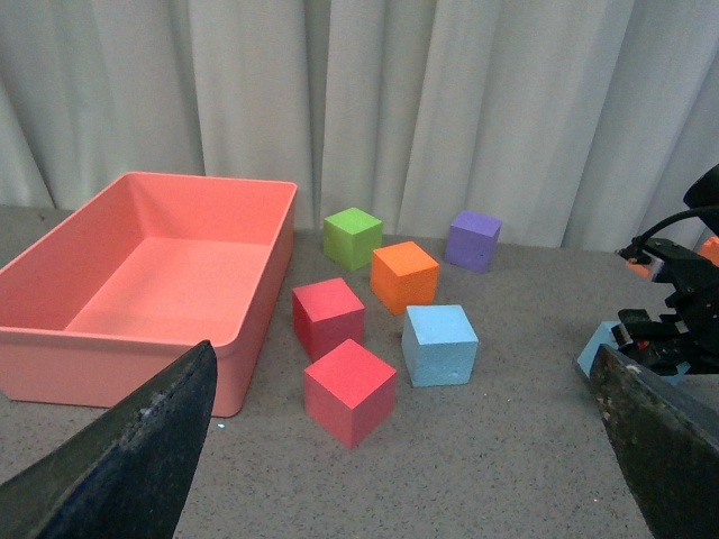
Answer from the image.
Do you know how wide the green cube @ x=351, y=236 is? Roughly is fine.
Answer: Side to side, the width of the green cube @ x=351, y=236 is about 0.08 m.
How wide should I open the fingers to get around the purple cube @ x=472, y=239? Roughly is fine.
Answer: Measured across, the purple cube @ x=472, y=239 comes to 0.07 m.
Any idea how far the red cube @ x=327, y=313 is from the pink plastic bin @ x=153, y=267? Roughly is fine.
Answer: The real-world distance between the red cube @ x=327, y=313 and the pink plastic bin @ x=153, y=267 is approximately 0.30 m.
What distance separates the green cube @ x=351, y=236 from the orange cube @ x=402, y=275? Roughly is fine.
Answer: The green cube @ x=351, y=236 and the orange cube @ x=402, y=275 are 0.11 m apart.
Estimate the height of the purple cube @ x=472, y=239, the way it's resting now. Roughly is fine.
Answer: The purple cube @ x=472, y=239 rises 0.06 m from the tabletop.
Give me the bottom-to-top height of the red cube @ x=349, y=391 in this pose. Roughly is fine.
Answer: The red cube @ x=349, y=391 stands 0.06 m high.
